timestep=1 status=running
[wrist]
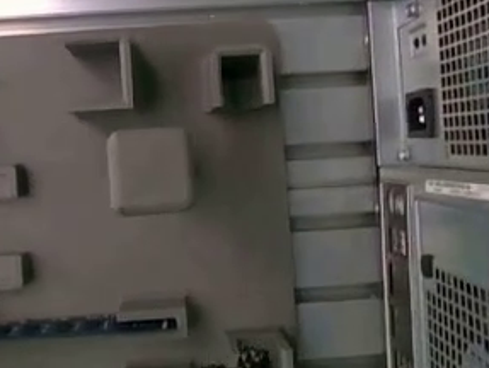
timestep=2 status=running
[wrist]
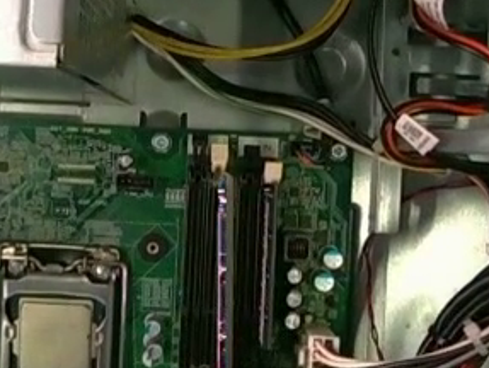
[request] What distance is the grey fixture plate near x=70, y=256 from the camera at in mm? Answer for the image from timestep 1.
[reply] 363
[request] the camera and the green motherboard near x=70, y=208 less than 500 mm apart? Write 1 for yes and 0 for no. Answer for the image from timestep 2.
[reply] 1
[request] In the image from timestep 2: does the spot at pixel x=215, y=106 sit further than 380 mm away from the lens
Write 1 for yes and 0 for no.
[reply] 0
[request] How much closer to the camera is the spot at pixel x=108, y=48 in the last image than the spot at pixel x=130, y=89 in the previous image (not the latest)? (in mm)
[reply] 120
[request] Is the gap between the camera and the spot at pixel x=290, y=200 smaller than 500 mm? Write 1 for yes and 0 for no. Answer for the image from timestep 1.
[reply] 1
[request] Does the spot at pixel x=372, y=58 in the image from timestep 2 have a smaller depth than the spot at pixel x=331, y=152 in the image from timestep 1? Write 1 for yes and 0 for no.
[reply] 1
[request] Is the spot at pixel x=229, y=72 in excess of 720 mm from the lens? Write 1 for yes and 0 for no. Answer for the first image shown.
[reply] 0
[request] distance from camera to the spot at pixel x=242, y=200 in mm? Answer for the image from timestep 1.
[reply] 373
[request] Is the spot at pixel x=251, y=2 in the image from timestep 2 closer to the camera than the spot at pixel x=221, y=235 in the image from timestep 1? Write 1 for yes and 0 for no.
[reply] 1
